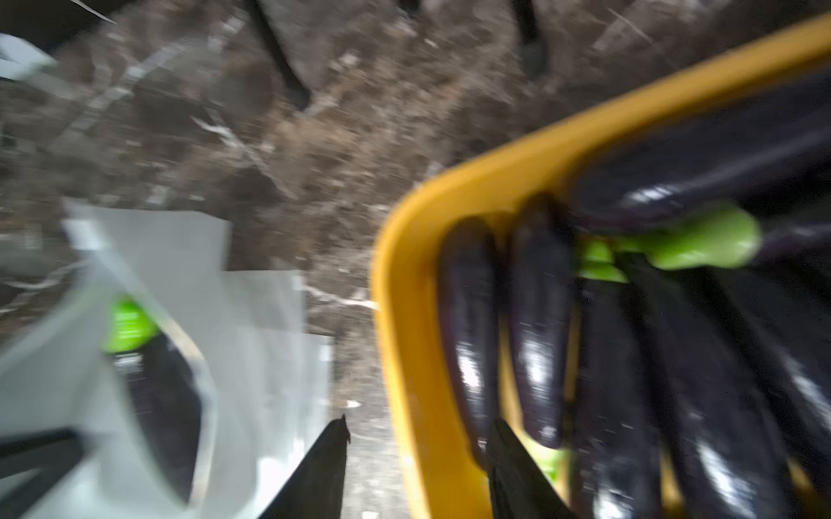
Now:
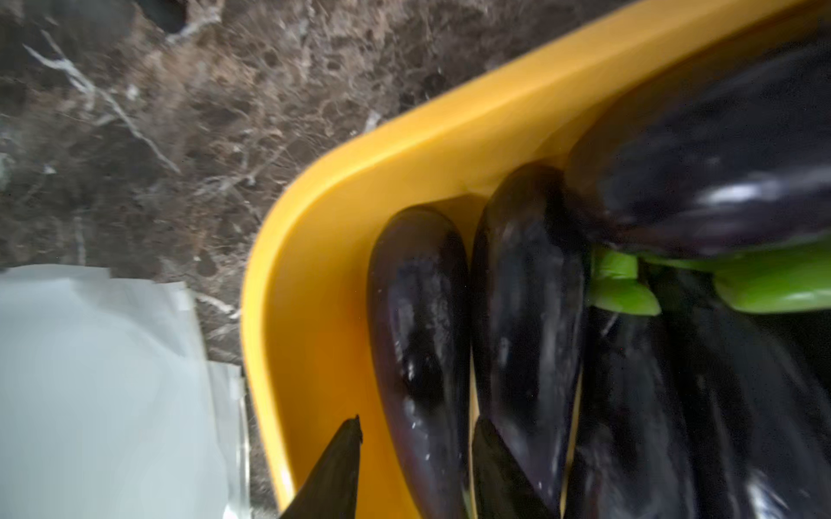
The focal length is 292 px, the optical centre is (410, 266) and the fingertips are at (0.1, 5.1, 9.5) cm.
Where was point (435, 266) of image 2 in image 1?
[480, 254]
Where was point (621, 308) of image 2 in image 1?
[601, 277]
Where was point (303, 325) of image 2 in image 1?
[404, 292]
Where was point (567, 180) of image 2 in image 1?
[561, 197]
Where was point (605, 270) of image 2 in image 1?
[588, 256]
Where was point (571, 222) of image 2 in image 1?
[564, 225]
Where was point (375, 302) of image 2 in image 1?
[443, 279]
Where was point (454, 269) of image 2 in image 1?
[492, 257]
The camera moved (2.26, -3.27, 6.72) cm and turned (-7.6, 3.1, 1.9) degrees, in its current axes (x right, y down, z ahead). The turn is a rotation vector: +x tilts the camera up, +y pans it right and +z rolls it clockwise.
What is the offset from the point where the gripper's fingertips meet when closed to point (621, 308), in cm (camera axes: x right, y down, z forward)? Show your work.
In image 1: (601, 277)
Lens distortion: small
Without the rotation = (601, 277) rotated by (7.6, -3.1, -1.9) degrees = (580, 233)
Shift in y = 233 - 308 = -75 px
Pixels from centre = 233 - 266 = -33 px
Depth = (focal length · move down - pixels from centre · move ahead) / shift = (292 · (-3.27) - (-33) · 6.72) / (-75) = (-954.84 - (-221.76)) / (-75) = -733.08 / (-75) = 9.8 cm
Right of the camera = (x - centre x) · depth / focal length = (621 - 410) · 9.8 / 292 = 7.1 cm
Down from the camera = (y - centre y) · depth / focal length = (308 - 266) · 9.8 / 292 = 1.4 cm
From the fingertips = (right, down, depth) - fingertips = (7.1, 1.4, 9.8) - (0.1, 5.1, 9.5) = (7.0, -3.7, 0.3) cm
Would closing now pinch that exact spot? no
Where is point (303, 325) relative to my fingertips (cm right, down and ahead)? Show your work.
In image 1: (404, 292)
Lens distortion: small
Without the rotation = (404, 292) rotated by (7.6, -3.1, -1.9) degrees = (388, 254)
Shift in x = 388 - 303 = 85 px
Pixels from centre = 388 - 410 = -22 px
Depth = (focal length · move right - pixels from centre · move ahead) / shift = (292 · 2.26 - (-22) · 6.72) / 85 = (659.92 - (-147.84)) / 85 = 807.76 / 85 = 9.5 cm
Right of the camera = (x - centre x) · depth / focal length = (303 - 410) · 9.5 / 292 = -3.5 cm
Down from the camera = (y - centre y) · depth / focal length = (325 - 266) · 9.5 / 292 = 1.9 cm
From the fingertips = (right, down, depth) - fingertips = (-3.5, 1.9, 9.5) - (0.1, 5.1, 9.5) = (-3.6, -3.2, 0.0) cm
Would closing now pinch that exact spot? no
